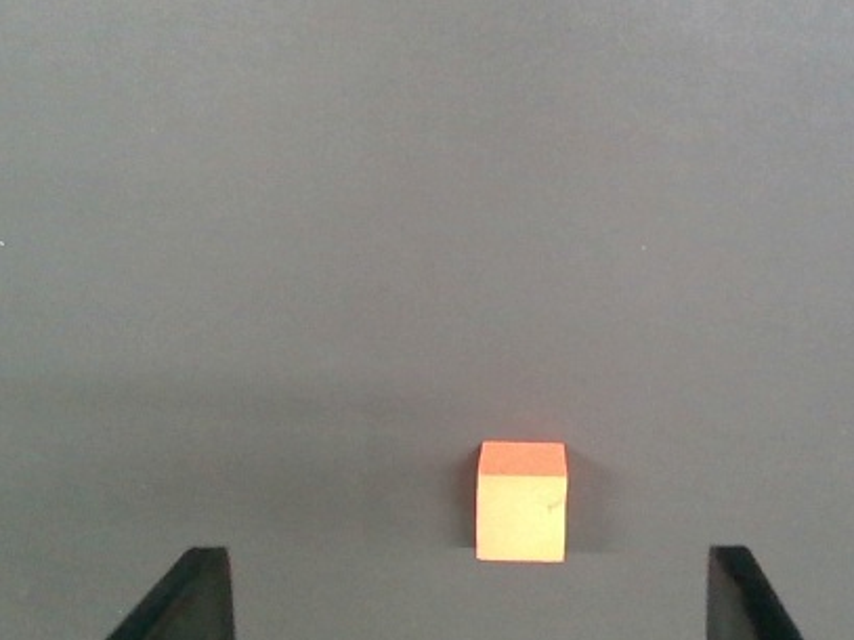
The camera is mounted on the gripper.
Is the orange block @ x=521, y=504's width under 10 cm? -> Yep.
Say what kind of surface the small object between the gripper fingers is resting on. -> A plain grey surface.
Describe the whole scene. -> A single small orange block sits on a plain grey surface, with soft shadows on either side of it. The dark tips of two gripper fingers show at the bottom left and bottom right. The rest of the surface is empty apart from a few tiny pale specks.
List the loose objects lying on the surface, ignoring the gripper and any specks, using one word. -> Block
